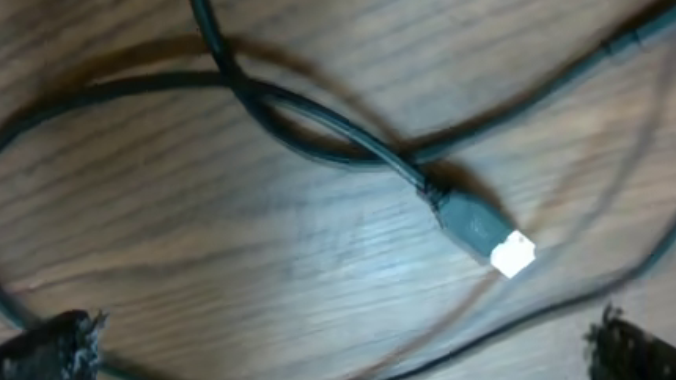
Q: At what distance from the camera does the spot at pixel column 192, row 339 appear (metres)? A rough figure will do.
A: 0.20
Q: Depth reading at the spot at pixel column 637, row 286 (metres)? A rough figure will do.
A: 0.20
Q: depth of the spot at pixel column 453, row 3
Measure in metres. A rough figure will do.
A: 0.13
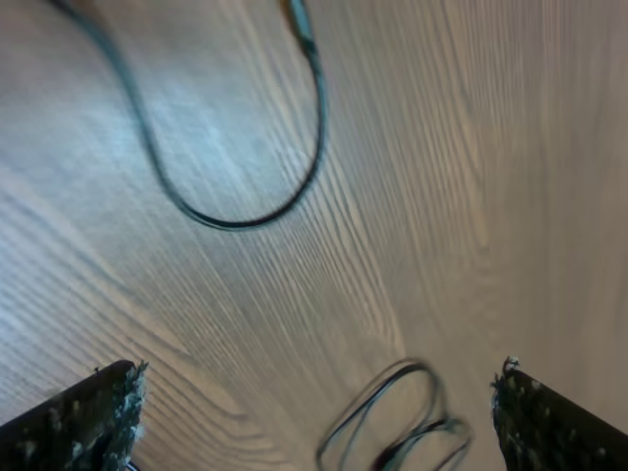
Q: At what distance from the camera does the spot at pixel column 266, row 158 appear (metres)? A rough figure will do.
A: 0.27
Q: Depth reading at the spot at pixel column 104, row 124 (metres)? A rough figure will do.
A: 0.22
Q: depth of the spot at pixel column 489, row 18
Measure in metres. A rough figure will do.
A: 0.30
